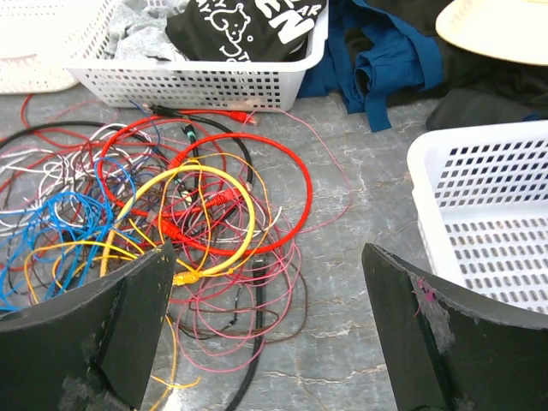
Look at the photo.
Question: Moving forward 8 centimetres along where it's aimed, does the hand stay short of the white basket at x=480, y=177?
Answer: yep

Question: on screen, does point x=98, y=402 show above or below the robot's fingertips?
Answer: below

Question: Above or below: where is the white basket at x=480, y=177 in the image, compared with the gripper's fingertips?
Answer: above

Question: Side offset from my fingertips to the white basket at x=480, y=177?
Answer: 0.22 metres right

